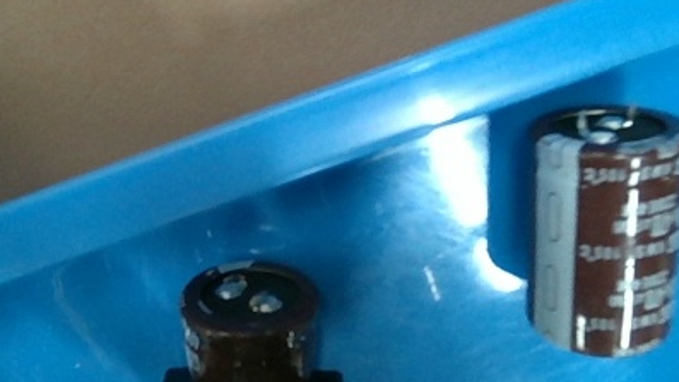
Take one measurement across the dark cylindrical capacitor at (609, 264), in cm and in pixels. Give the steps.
Actual span ~ 5.2 cm
Opposite edges: (608, 355), (613, 107)
Span in pixels = sqrt((613 - 608)**2 + (355 - 107)**2) = 248 px
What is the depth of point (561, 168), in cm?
12.9
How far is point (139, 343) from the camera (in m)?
0.164
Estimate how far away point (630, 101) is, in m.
0.145
